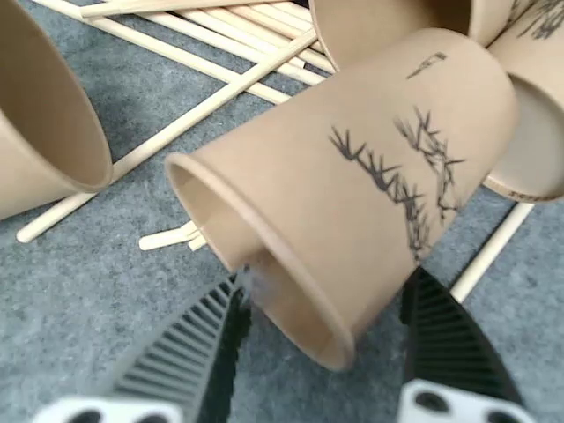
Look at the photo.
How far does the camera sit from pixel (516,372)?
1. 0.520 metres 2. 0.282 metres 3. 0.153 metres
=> 3. 0.153 metres
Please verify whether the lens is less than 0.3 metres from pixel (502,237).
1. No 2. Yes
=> 2. Yes
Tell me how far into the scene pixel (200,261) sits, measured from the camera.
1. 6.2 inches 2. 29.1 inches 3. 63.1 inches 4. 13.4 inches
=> 1. 6.2 inches
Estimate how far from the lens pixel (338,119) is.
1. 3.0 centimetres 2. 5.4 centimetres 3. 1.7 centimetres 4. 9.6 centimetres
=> 4. 9.6 centimetres
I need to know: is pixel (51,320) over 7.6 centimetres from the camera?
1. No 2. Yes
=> 2. Yes
